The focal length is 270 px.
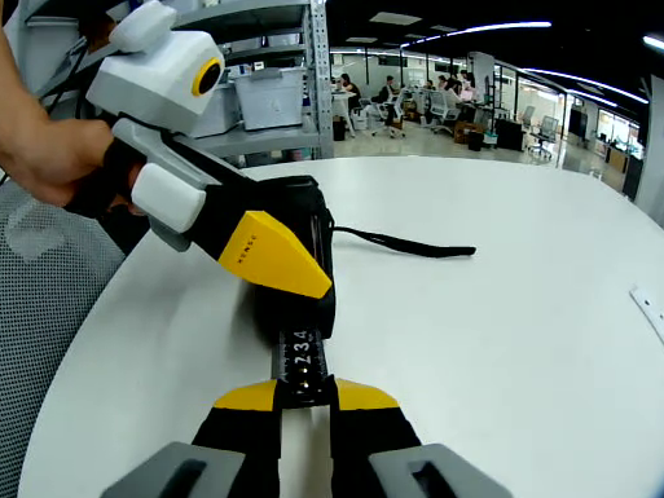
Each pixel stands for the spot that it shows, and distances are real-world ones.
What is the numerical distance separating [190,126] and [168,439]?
0.673ft

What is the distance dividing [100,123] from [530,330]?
314mm

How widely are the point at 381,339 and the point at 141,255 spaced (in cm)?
26.6

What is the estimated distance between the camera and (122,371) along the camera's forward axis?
13.4cm

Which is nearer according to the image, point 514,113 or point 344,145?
point 344,145

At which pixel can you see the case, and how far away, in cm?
(315,207), 15.0 cm

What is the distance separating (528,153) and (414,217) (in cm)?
540.1

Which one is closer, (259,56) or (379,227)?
(379,227)

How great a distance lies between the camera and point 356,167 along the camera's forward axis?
0.456m

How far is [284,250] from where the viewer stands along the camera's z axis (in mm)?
124

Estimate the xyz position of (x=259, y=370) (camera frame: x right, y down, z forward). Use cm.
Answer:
(-4.2, 7.3, 14.9)

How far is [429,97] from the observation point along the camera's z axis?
174.64 inches

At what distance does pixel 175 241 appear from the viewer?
0.131m

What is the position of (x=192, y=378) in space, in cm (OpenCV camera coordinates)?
(-8.5, 8.1, 14.0)

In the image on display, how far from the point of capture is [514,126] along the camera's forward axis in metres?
3.758

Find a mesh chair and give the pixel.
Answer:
(8,321)

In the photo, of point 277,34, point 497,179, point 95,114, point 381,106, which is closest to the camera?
point 95,114

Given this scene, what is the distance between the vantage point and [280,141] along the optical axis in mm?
918

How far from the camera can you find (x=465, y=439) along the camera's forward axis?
0.105 m
